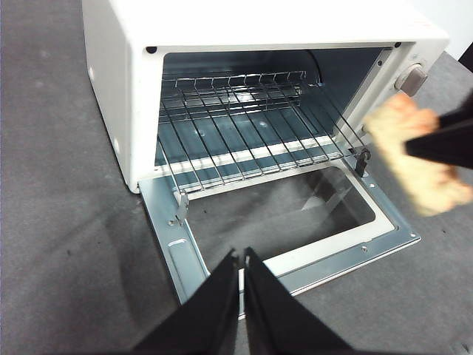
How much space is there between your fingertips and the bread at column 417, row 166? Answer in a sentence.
It's 15.8 cm.
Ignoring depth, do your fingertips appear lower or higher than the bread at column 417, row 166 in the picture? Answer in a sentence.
The fingertips are lower in the picture.
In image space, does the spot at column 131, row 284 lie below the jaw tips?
Yes.
